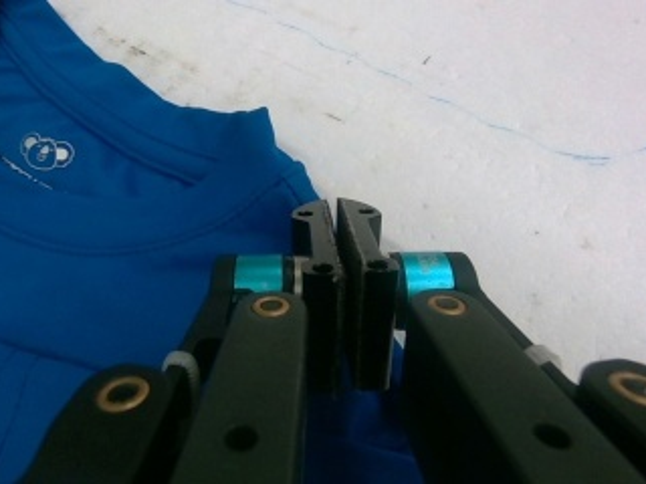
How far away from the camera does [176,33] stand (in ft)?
0.509

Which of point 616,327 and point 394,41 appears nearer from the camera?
point 616,327

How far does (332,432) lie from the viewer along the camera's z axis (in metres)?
0.086

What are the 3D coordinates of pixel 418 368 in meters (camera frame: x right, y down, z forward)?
(0.015, 0.020, 0.072)

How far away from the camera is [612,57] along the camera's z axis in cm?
15.0

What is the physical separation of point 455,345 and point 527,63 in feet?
0.400

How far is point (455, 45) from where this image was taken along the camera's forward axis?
0.153 m

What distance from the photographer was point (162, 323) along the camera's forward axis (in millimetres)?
97

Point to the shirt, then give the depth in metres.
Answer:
(63, 251), 0.111 metres

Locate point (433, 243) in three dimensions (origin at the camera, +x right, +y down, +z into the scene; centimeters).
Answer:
(2.9, 0.0, 12.0)

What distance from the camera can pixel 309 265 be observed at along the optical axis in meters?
0.083

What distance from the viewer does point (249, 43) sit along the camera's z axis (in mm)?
153

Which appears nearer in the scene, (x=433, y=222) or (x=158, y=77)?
(x=433, y=222)

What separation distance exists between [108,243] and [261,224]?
0.040 meters

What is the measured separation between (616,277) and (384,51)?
9.8 centimetres

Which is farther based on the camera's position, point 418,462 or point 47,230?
point 47,230

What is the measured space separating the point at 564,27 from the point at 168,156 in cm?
14.0

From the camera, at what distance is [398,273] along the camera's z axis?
0.080m
